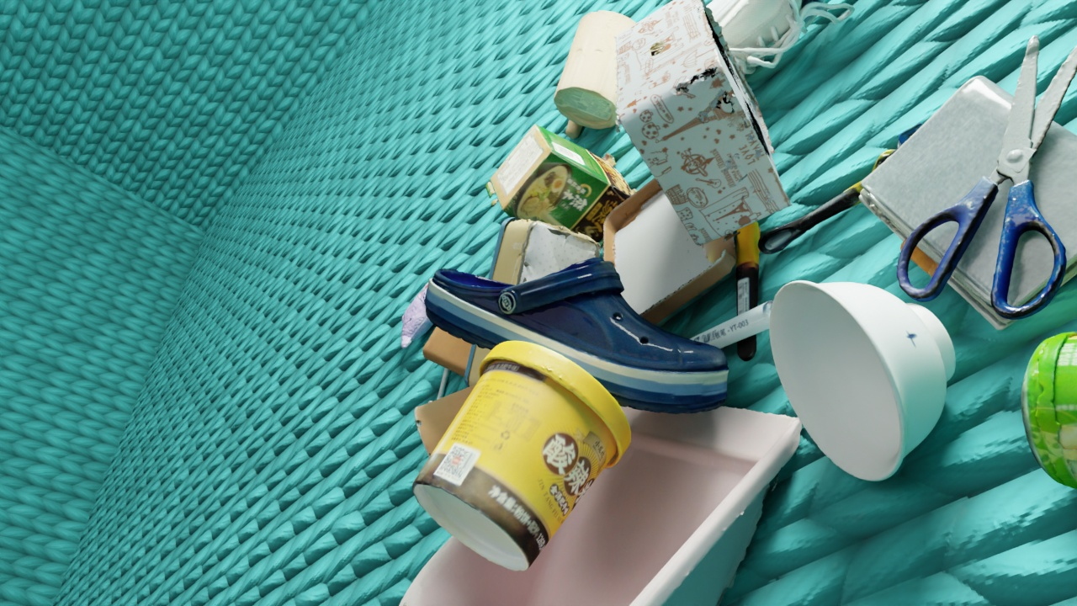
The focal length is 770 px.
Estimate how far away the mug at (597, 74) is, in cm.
90.5
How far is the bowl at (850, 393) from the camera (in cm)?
43.7
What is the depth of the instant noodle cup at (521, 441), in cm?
52.4
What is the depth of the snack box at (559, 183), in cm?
80.5
